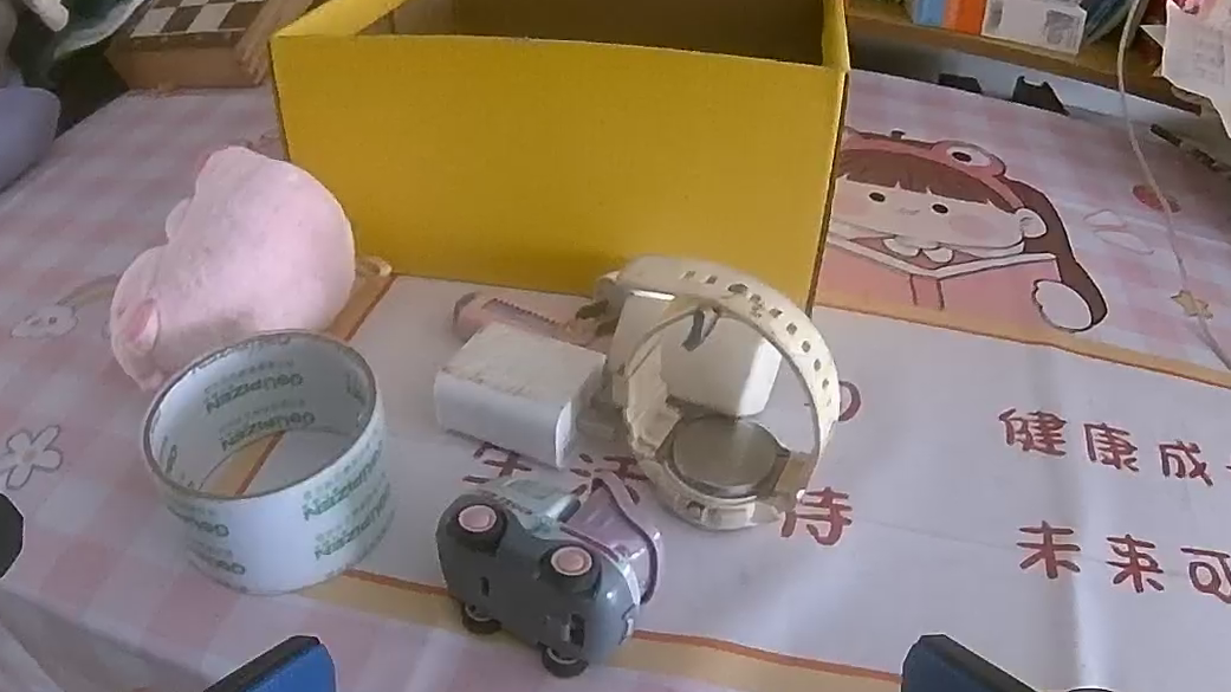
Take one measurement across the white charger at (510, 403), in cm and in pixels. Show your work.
Actual span ≈ 4.5 cm
Edges: (495, 446), (536, 332)
Span in the image = √((536 - 495)² + (446 - 332)²) = 121 px
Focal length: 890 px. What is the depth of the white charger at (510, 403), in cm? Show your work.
Depth = focal length × actual span / span in the image = 890 × 4.5 / 121 = 33.1 cm
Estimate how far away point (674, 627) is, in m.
0.26
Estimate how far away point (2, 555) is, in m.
0.15
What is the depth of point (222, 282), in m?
0.30
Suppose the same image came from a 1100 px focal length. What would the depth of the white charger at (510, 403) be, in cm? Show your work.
Depth = focal length × actual span / span in the image = 1100 × 4.5 / 121 = 40.9 cm
